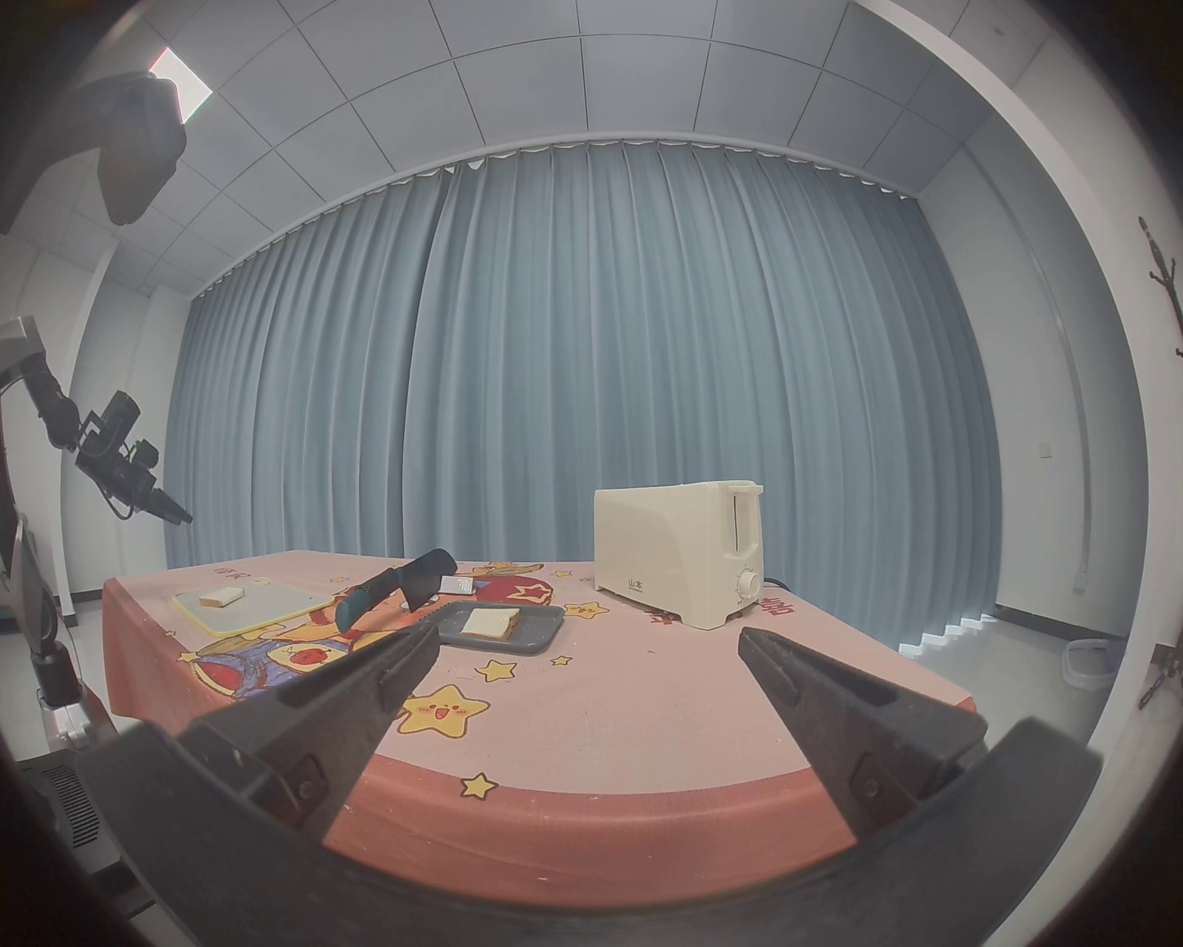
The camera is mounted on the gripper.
Input: How far back from the lens is the cream toaster?
(A) 145.9 centimeters
(B) 34.3 centimeters
(C) 70.7 centimeters
(D) 301.0 centimeters
Output: B
Input: For a two-finger grasp, how wide is the cream toaster?
(A) 27.1 centimeters
(B) 48.8 centimeters
(C) 15.1 centimeters
(D) 8.4 centimeters
Output: C
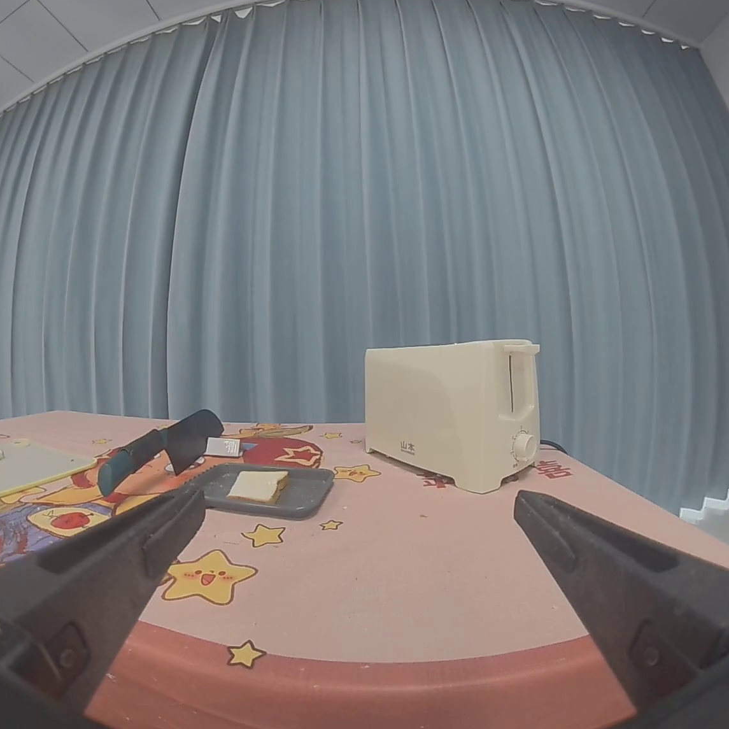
Input: How far back from the lens is the cream toaster?
(A) 70.2 centimeters
(B) 143.5 centimeters
(C) 34.3 centimeters
(D) 293.3 centimeters
Output: C
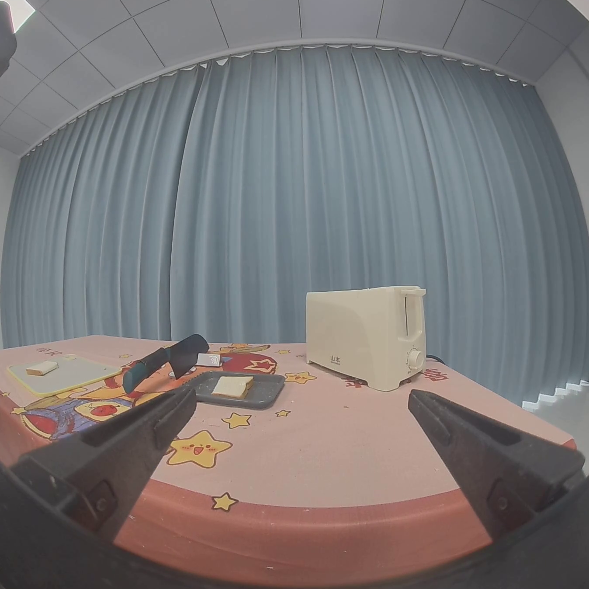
Input: How far back from the lens is the cream toaster?
(A) 17.8 centimeters
(B) 34.4 centimeters
Output: B
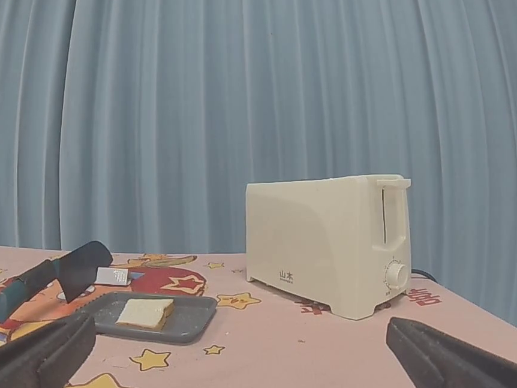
Input: How far back from the lens is the cream toaster?
(A) 19.5 centimeters
(B) 34.3 centimeters
(C) 60.3 centimeters
Output: B
